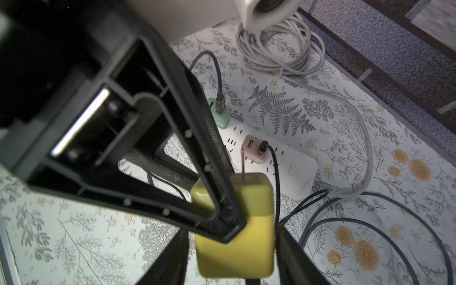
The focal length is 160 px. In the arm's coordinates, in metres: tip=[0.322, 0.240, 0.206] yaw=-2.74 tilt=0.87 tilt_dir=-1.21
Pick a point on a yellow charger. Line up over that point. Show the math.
Yellow charger: at (252, 197)
Going straight down, the gripper lands at: (231, 234)
Offset right in the image ~ 0.008 m
Offset up in the image ~ 0.017 m
Image right, in the arm's axes = (cos(yaw), sin(yaw)) = (cos(-2.74), sin(-2.74)) = (-0.920, -0.391)
Image up, in the arm's axes = (-sin(yaw), cos(yaw)) = (0.391, -0.920)
Move = offset right * image right + offset up * image up = 0.008 * (-0.920, -0.391) + 0.017 * (0.391, -0.920) = (-0.001, -0.019) m
Target = tip + move = (0.322, 0.240) + (-0.001, -0.019) = (0.321, 0.221) m
Distance to move = sqrt((-0.001)**2 + (-0.019)**2) = 0.019 m
Lined up already (within 0.02 m)? 0.019 < 0.02, so yes
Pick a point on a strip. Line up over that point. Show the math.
Strip: at (293, 160)
Going straight down, the gripper lands at: (231, 234)
Offset right in the image ~ 0.119 m
Offset up in the image ~ 0.096 m
Image right, in the arm's axes = (cos(yaw), sin(yaw)) = (cos(-2.74), sin(-2.74)) = (-0.920, -0.391)
Image up, in the arm's axes = (-sin(yaw), cos(yaw)) = (0.391, -0.920)
Move = offset right * image right + offset up * image up = 0.119 * (-0.920, -0.391) + 0.096 * (0.391, -0.920) = (-0.072, -0.135) m
Target = tip + move = (0.322, 0.240) + (-0.072, -0.135) = (0.250, 0.105) m
Distance to move = sqrt((-0.072)**2 + (-0.135)**2) = 0.153 m
Lined up already (within 0.02 m)? 0.153 >= 0.02, so no
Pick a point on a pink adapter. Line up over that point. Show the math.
Pink adapter: at (254, 150)
Going straight down, the gripper lands at: (231, 234)
Offset right in the image ~ 0.040 m
Offset up in the image ~ 0.095 m
Image right, in the arm's axes = (cos(yaw), sin(yaw)) = (cos(-2.74), sin(-2.74)) = (-0.920, -0.391)
Image up, in the arm's axes = (-sin(yaw), cos(yaw)) = (0.391, -0.920)
Move = offset right * image right + offset up * image up = 0.040 * (-0.920, -0.391) + 0.095 * (0.391, -0.920) = (0.000, -0.103) m
Target = tip + move = (0.322, 0.240) + (0.000, -0.103) = (0.322, 0.137) m
Distance to move = sqrt(0.000**2 + (-0.103)**2) = 0.103 m
Lined up already (within 0.02 m)? 0.103 >= 0.02, so no
